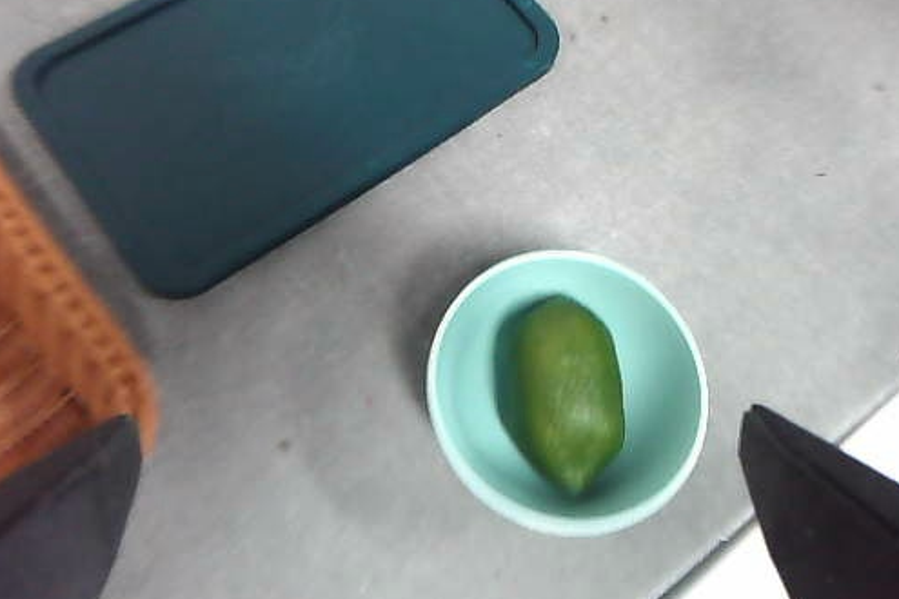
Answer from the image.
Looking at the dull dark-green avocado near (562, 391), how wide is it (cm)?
Something like 4.7 cm.
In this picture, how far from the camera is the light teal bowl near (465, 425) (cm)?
The camera is 37.7 cm from the light teal bowl near (465, 425).
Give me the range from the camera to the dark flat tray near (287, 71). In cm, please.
It's 45.2 cm away.
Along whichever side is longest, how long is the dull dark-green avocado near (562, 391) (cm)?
Around 8.7 cm, longest side.
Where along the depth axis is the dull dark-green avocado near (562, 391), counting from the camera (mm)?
About 361 mm.
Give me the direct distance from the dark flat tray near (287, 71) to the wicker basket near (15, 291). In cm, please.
Best guess: 17.7 cm.
